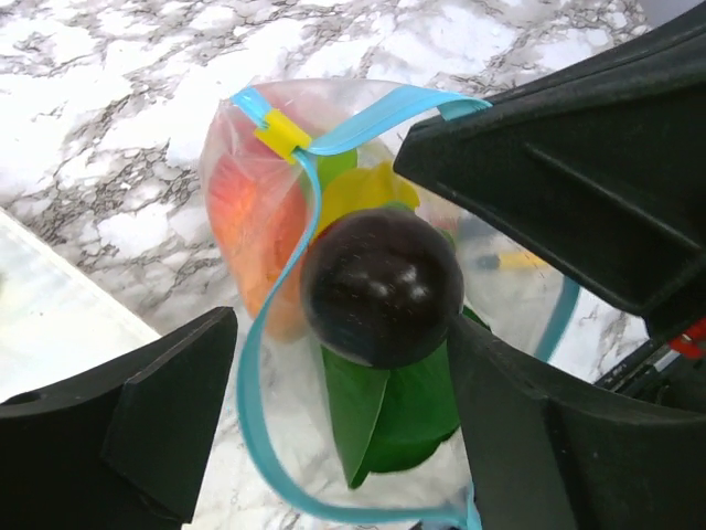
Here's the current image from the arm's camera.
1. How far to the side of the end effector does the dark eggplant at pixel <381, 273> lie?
0.015 meters to the right
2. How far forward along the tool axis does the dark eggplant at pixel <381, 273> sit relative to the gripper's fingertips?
0.010 meters
